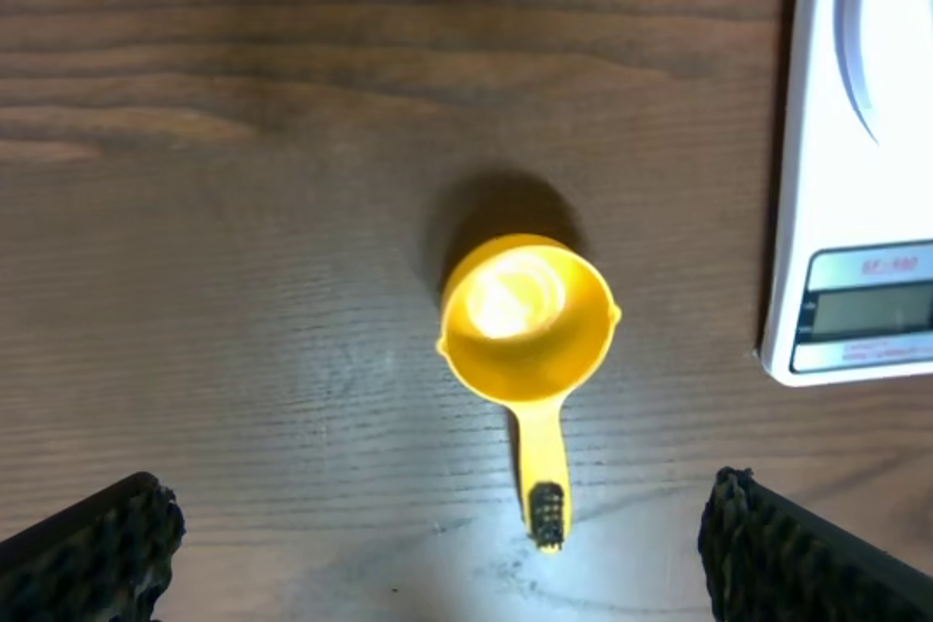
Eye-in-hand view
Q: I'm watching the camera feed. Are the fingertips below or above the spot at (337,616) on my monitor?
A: above
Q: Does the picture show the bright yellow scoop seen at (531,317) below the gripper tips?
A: no
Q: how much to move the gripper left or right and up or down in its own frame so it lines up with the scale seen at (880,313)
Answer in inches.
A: right by 7.2; down by 1.2
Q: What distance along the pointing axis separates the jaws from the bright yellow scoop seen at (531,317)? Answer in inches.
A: 5.6
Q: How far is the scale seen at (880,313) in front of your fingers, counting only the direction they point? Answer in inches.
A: 5.4
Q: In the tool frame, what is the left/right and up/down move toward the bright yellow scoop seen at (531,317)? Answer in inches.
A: right by 1.5; down by 1.4
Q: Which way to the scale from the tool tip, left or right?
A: right
